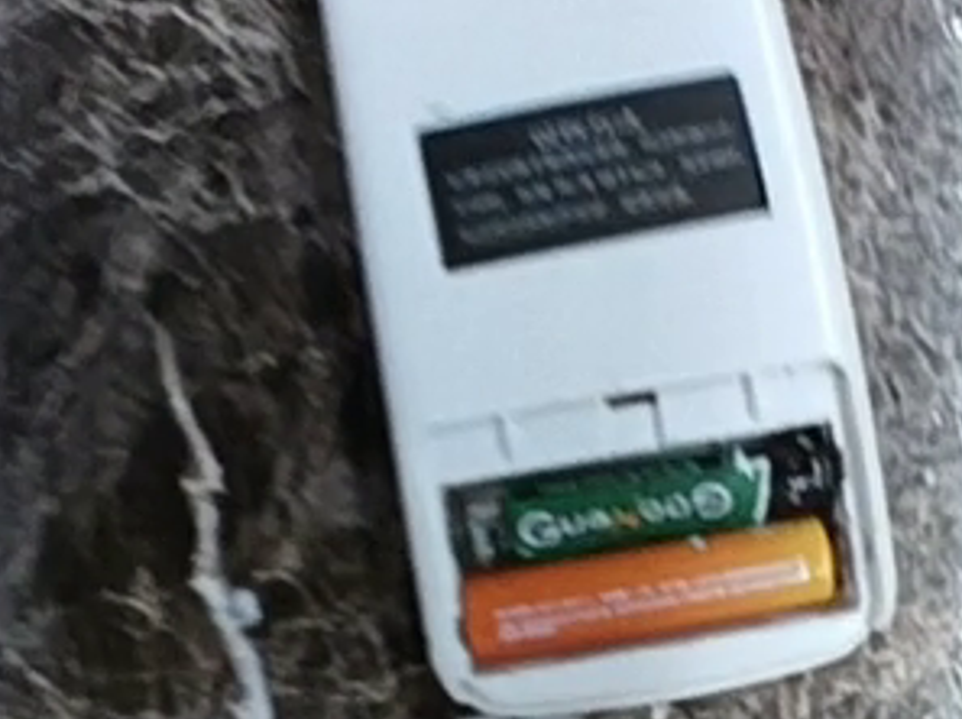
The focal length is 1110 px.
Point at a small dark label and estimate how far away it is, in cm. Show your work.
Location: (597, 166)
Opposite edges: (431, 201), (749, 139)
Apparent span = √((749 − 431)² + (201 − 139)²) = 324 px
Real span ≈ 3.6 cm
Depth = focal length × real span / apparent span = 1110 × 3.6 / 324 = 12.3 cm
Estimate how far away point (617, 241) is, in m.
0.12
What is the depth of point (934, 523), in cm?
13.3
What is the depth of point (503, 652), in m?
0.12
